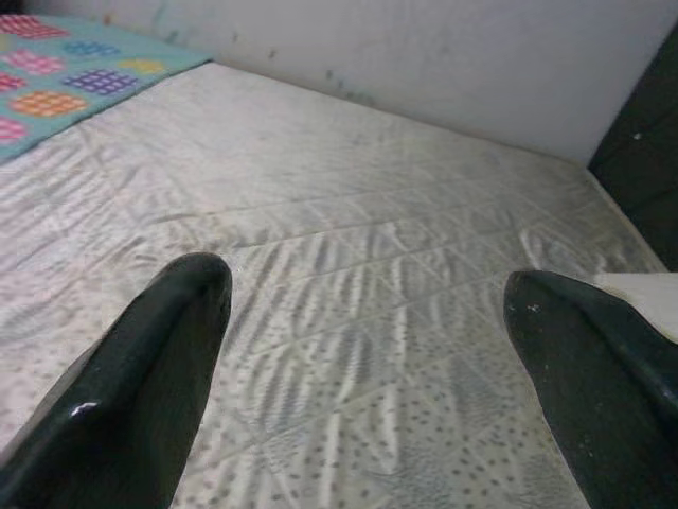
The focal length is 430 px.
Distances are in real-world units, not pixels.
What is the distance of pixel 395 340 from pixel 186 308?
0.509 meters

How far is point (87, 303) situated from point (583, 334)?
1.794ft

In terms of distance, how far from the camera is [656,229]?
37.93 inches

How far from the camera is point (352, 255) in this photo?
0.692m

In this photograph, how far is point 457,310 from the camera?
2.113 ft

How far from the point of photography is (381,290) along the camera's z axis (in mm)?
639

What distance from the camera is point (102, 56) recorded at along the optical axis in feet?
3.626

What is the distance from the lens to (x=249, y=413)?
0.437 m

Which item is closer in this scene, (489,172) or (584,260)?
(584,260)

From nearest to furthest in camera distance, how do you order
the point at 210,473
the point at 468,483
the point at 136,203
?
1. the point at 210,473
2. the point at 468,483
3. the point at 136,203

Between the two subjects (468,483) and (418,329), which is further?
(418,329)

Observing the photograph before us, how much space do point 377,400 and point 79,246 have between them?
1.436 ft

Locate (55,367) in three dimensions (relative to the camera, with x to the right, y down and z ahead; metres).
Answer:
(-0.291, 0.114, 0.428)

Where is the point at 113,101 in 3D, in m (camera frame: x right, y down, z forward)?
(-0.507, -0.336, 0.934)

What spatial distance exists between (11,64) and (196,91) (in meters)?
0.390

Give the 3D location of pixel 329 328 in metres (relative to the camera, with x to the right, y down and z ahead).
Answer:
(-0.019, 0.096, 0.555)

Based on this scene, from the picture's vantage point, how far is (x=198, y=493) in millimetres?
368

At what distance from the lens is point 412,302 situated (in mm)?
634

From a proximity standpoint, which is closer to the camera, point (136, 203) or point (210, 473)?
point (210, 473)

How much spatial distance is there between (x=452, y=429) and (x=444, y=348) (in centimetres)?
12.0

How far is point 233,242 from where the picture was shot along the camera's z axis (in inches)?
25.44

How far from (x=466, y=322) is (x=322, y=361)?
0.238m

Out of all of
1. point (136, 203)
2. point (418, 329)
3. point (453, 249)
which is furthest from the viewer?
point (453, 249)
